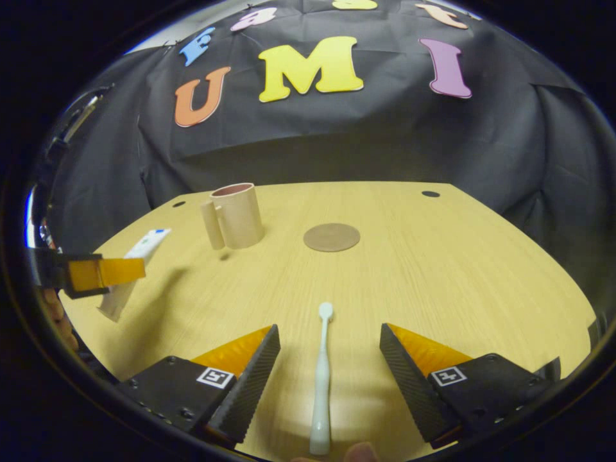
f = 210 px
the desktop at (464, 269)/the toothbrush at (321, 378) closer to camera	the toothbrush
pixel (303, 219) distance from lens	15.1 inches
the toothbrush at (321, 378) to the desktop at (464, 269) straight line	8.5 inches
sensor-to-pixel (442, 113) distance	16.5 inches
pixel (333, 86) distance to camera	19.0 inches
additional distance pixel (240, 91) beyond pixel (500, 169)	5.2 inches
